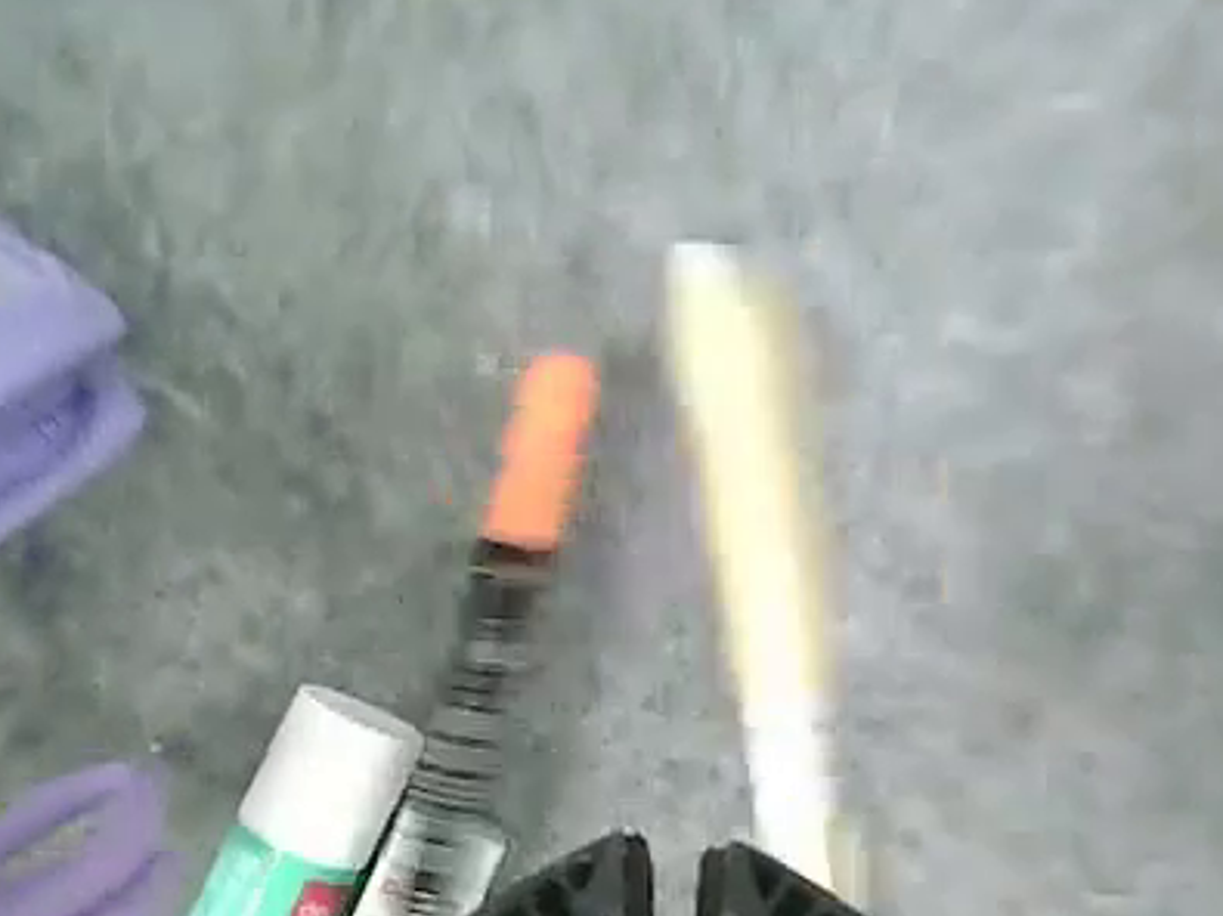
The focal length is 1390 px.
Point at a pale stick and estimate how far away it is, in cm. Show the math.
Pixel: (757, 502)
Edges: (713, 579), (826, 563)
Size in the image = √((826 - 713)² + (579 - 563)²) = 114 px
Actual size ≈ 1.8 cm
Depth = focal length · actual size / size in the image = 1390 · 1.8 / 114 = 21.9 cm
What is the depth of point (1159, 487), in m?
0.225
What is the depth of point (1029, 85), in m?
0.218
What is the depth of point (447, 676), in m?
0.217
